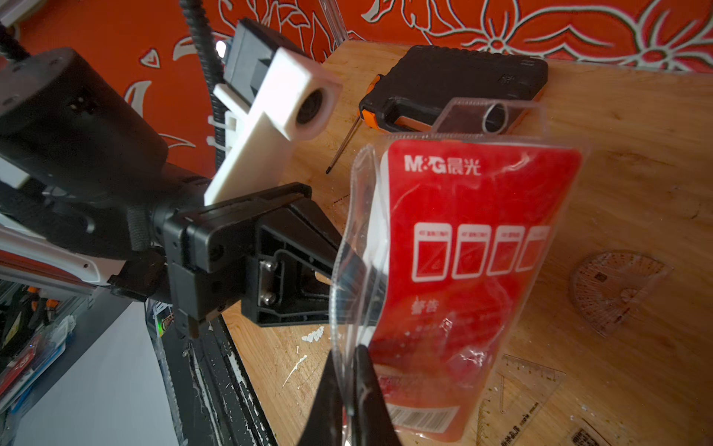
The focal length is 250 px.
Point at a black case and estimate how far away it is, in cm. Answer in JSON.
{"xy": [434, 75], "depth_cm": 45.7}
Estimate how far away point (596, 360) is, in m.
0.245
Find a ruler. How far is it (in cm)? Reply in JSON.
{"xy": [615, 277], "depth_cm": 26.9}
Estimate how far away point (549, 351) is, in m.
0.262
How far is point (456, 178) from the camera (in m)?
0.086
